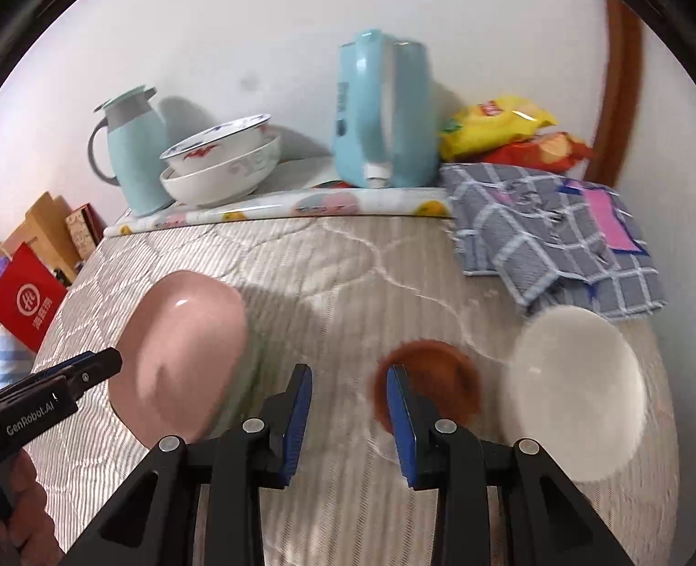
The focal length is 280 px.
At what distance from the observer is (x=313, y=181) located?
40.7 cm

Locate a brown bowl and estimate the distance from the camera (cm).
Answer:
(431, 383), 18.0 cm

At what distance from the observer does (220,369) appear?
0.663ft

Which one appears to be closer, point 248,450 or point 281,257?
point 248,450

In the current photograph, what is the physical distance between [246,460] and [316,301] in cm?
19.8

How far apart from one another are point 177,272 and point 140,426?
5.46 inches

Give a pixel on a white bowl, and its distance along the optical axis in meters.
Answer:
(573,392), 0.151 meters

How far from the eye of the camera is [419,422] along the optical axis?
7.8 cm

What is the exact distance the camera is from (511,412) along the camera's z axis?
125mm

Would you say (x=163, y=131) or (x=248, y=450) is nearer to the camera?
(x=248, y=450)

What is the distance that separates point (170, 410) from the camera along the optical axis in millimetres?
182

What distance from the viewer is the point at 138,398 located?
0.187m

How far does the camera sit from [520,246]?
0.629ft

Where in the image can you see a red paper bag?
(25,305)

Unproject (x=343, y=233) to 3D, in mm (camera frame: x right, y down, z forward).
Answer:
(-5, -56, 315)

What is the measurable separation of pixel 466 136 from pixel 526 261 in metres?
0.228

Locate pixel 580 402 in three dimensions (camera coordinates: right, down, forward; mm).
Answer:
(178, 87, 146)

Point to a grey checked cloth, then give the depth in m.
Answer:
(555, 236), 0.228 m

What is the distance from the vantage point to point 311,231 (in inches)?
12.70

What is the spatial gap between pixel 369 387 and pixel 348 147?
0.277 metres

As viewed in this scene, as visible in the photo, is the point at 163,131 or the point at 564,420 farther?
the point at 163,131
